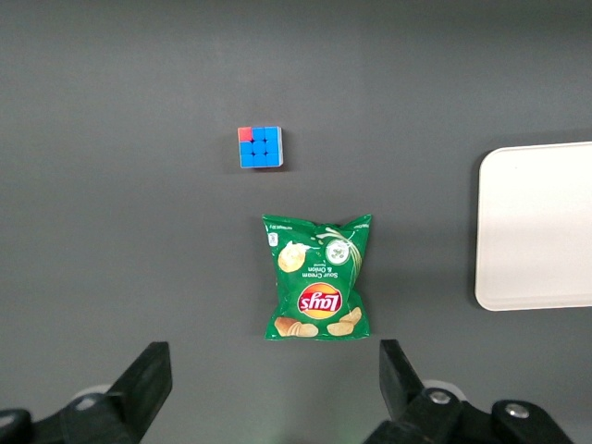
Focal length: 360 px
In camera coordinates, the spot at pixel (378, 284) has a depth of 23.3 in.
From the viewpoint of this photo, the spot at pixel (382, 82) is 20.5 in away.
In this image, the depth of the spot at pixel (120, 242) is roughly 22.8 in.
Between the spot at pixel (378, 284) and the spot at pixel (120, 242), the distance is 16.8 in.
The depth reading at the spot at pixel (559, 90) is 20.4 in.
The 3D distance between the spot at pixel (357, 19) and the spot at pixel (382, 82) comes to 3.6 in.
